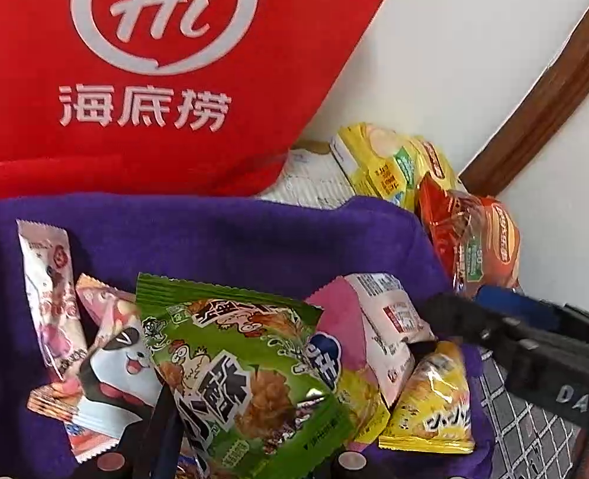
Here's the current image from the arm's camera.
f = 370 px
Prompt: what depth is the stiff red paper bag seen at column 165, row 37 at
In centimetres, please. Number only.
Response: 15.0

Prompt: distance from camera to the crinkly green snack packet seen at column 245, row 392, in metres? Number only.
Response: 0.077

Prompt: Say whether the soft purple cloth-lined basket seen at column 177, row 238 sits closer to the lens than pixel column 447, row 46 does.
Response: yes

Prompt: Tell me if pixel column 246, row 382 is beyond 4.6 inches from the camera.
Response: no

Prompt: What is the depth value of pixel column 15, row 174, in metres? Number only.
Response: 0.175

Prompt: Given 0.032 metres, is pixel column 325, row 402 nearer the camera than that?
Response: no

